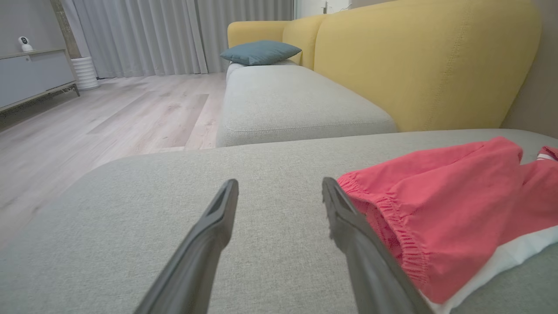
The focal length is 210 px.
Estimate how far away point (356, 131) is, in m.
0.620
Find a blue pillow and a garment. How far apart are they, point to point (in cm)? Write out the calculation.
Blue pillow: pixel (259, 51), depth ≈ 153.8 cm
Garment: pixel (436, 218), depth ≈ 17.9 cm
Difference across the image ≈ 92.7 cm
Depth difference = 153.8 − 17.9 = 135.9 cm
Distance = √(difference across the image² + depth difference²) = √(92.7² + 135.9²) = 164.5 cm
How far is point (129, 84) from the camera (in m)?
2.728
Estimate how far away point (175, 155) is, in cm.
40.0
